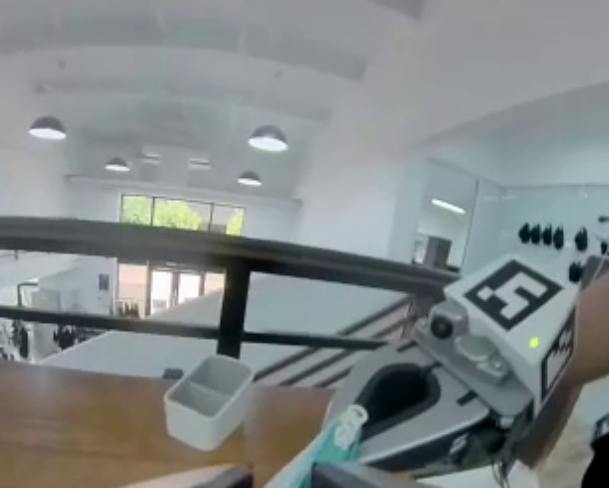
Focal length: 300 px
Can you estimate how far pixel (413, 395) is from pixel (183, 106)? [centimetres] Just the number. 581
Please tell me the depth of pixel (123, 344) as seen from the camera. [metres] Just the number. 1.85
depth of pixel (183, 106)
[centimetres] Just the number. 496
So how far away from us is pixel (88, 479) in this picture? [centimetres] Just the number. 22
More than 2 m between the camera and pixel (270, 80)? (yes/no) yes
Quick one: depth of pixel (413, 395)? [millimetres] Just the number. 198
